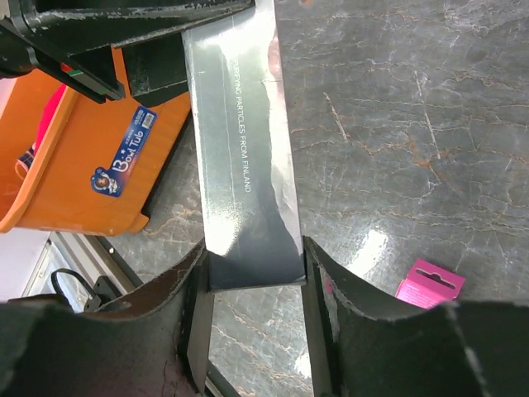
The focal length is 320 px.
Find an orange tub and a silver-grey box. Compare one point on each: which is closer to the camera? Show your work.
Orange tub: at (58, 198), depth ≈ 36.7 cm
Silver-grey box: at (252, 229), depth ≈ 12.9 cm
Comparison: 12.9 < 36.7
Closer: silver-grey box
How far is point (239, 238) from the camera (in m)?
0.129
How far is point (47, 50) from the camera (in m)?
0.129
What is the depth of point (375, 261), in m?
0.295
